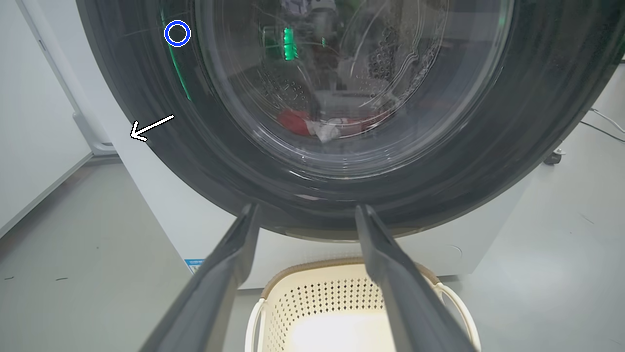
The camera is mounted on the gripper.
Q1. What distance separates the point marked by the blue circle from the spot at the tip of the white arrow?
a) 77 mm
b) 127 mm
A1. b

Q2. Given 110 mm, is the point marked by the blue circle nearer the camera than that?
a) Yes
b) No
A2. b

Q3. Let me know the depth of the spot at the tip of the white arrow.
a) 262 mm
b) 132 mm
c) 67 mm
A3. a

